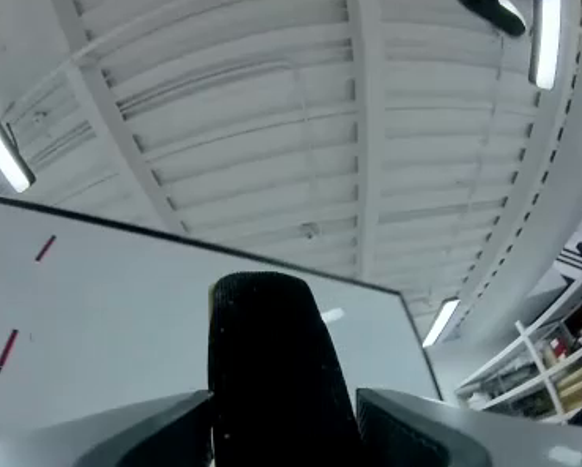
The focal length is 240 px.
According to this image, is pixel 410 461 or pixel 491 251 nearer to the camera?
pixel 410 461

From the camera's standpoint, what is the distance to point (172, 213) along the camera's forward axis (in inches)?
71.30

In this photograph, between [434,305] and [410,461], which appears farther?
[434,305]

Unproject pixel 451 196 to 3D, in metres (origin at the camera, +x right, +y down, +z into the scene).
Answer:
(1.446, -0.379, 1.963)

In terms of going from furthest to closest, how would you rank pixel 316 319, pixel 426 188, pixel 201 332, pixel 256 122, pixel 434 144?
1. pixel 426 188
2. pixel 434 144
3. pixel 256 122
4. pixel 201 332
5. pixel 316 319

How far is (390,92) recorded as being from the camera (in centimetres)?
142.5

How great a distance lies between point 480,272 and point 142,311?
3475 mm

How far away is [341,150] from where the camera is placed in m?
1.674

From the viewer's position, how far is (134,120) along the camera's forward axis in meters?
1.378

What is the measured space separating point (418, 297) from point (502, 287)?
135.5 cm

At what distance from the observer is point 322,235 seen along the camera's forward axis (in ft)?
7.121

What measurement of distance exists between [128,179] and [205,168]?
53.4 cm

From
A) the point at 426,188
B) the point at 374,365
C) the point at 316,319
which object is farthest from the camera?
the point at 426,188

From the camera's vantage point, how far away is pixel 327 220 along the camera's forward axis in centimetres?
205.4

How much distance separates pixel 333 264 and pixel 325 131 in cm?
132.0

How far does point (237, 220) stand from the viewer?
1.977 metres

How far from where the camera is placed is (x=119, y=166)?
1348 millimetres

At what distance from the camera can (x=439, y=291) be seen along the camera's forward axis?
9.723ft

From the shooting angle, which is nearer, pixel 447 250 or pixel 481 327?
pixel 447 250

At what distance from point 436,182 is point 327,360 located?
219.8 centimetres

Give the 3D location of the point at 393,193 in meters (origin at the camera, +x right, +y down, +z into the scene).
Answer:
(0.846, -0.351, 1.925)

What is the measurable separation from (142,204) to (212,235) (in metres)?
0.665

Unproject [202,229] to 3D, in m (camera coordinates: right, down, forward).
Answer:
(-0.761, -0.048, 1.999)
